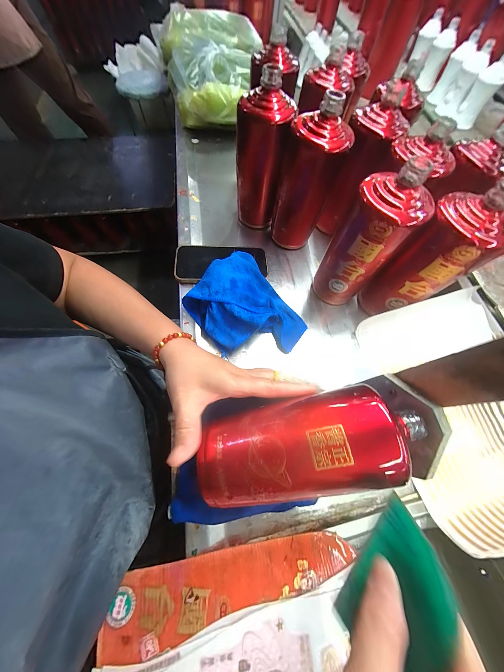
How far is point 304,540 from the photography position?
229 mm

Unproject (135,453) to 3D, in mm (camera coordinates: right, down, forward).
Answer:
(-118, 119, 213)

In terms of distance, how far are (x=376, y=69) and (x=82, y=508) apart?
3.605 feet

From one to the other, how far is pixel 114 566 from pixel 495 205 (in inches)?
19.61

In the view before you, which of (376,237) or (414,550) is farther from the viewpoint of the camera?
(376,237)

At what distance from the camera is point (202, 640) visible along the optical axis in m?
0.195

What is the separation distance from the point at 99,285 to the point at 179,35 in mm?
593

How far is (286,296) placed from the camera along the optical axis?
39.6cm

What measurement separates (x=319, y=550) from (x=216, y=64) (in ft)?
2.687

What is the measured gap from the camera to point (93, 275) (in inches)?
11.22

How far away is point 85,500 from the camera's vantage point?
0.179 metres

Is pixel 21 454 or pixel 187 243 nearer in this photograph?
pixel 21 454

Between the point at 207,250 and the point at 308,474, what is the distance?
36.3 centimetres

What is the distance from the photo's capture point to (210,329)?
0.313 m

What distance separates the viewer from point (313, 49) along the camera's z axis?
584 millimetres

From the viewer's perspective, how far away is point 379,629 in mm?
116

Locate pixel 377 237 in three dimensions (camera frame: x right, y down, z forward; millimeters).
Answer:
(139, -109, 234)

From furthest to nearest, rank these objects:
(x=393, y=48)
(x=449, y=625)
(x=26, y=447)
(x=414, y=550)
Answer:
(x=393, y=48), (x=26, y=447), (x=414, y=550), (x=449, y=625)

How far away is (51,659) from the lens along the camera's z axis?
170 millimetres

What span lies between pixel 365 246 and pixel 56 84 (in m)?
1.380

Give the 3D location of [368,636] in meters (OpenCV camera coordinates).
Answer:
(0.064, 0.164, 0.116)

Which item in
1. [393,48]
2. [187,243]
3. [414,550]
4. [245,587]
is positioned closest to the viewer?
[414,550]

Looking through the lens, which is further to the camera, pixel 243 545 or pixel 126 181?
pixel 126 181
